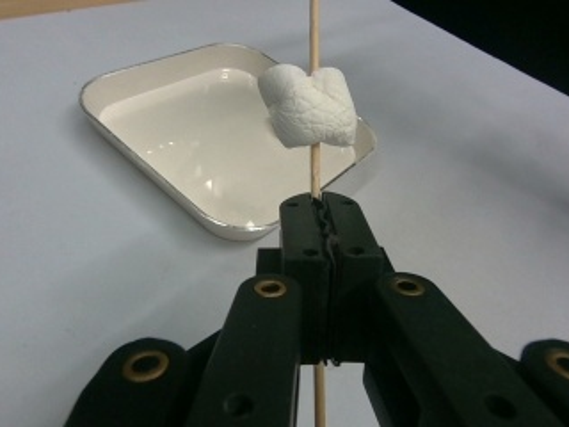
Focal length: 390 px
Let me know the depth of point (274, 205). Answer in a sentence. Point (274, 205) sits 0.227 metres from the camera.
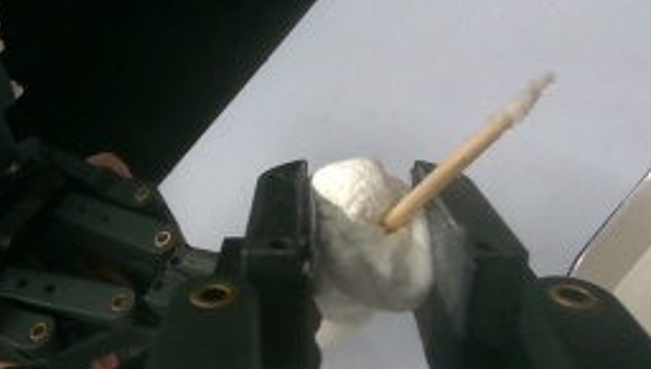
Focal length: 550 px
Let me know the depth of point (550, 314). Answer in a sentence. Point (550, 314) sits 0.068 metres from the camera.
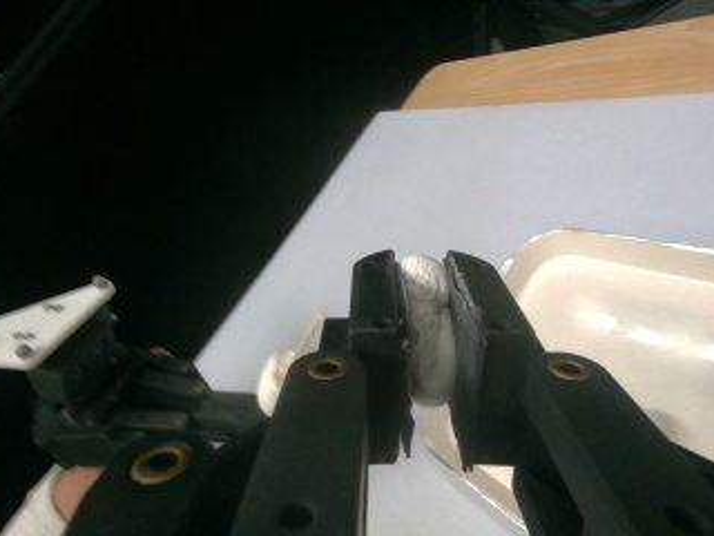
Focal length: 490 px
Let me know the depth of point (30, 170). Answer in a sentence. Point (30, 170) sits 0.942 metres from the camera.
